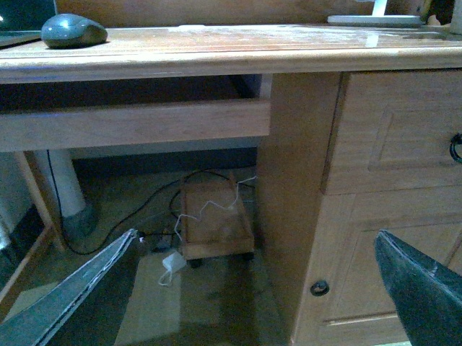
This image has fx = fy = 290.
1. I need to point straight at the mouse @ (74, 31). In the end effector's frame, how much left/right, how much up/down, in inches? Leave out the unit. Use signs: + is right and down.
(-8.5, -1.9)
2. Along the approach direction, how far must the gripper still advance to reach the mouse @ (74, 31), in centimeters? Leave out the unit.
34.6
